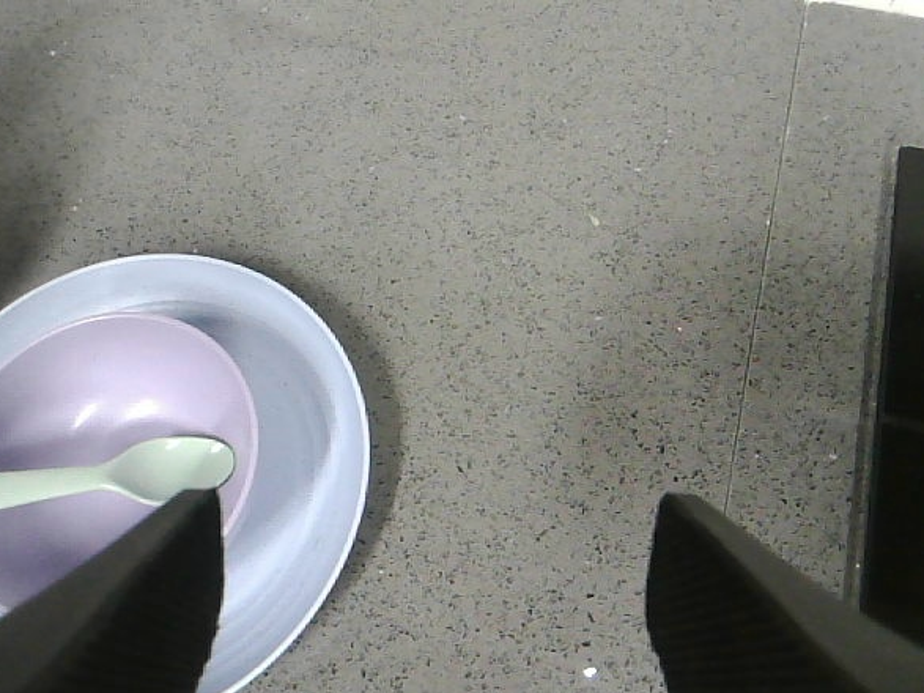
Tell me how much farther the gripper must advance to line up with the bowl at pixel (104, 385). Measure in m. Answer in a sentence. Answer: In the gripper's forward direction, the gap from the tips to the bowl at pixel (104, 385) measures 0.250 m.
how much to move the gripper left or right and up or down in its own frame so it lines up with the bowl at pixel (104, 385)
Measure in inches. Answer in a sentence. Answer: The alignment correction needed for the bowl at pixel (104, 385) in the tool frame is 6.4 in to the left and 3.2 in down.
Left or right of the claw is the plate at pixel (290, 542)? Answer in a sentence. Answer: Relative to the gripper, the plate at pixel (290, 542) is on the left.
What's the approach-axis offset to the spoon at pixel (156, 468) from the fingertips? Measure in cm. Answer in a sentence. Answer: Ignoring sideways offset, the spoon at pixel (156, 468) is ahead of the fingertips along the gripper's pointing direction by 21.8 cm.
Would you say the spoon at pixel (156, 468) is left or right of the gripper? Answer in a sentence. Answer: From the hand's current position, the spoon at pixel (156, 468) is to the left.
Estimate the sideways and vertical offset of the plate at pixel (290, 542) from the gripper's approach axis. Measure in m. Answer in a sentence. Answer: The in-plane displacement from the gripper axis to the plate at pixel (290, 542) amounts to 0.069 m to the left and 0.140 m down.
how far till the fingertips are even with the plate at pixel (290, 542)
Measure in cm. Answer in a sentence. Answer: The approach-axis offset between the TCP and the plate at pixel (290, 542) is 20.5 cm.
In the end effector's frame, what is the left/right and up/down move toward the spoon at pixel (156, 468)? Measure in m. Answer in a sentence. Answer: The alignment correction needed for the spoon at pixel (156, 468) in gripper coordinates is 0.130 m to the left and 0.108 m down.
